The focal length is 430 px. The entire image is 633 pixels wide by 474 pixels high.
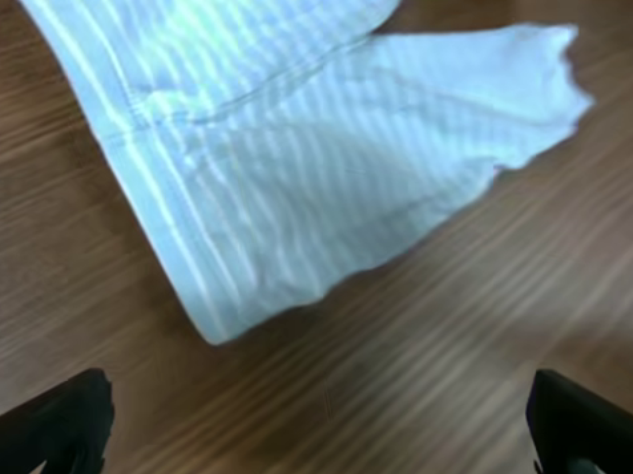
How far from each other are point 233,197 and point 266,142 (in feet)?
0.104

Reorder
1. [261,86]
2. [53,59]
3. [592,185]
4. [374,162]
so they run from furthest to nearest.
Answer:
[592,185] > [374,162] > [261,86] > [53,59]

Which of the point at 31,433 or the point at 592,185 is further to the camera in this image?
the point at 592,185

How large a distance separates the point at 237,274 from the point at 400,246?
0.090 m

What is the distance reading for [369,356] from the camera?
21.7 cm

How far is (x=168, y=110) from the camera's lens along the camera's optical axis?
0.625 feet

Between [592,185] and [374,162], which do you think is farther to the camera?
[592,185]

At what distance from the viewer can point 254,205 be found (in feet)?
0.661

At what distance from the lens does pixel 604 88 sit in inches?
12.44

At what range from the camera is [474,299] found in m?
0.246

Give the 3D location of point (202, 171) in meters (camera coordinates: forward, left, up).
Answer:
(0.194, 0.051, 0.029)

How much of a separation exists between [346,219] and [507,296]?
11.5 cm

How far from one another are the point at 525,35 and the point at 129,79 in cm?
24.0

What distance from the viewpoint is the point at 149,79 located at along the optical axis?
0.188m

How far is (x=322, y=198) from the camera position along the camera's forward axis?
0.709ft

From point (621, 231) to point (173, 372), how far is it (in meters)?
0.314

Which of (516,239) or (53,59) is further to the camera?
(516,239)

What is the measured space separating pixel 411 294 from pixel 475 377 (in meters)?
0.064

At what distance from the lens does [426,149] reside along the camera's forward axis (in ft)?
0.797

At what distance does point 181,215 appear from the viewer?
18.7 cm

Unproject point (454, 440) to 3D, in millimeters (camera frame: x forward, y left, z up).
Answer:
(231, -75, -111)

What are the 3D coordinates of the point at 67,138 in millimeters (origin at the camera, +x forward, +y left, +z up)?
(175, 101, 40)

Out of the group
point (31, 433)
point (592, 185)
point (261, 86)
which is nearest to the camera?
point (31, 433)
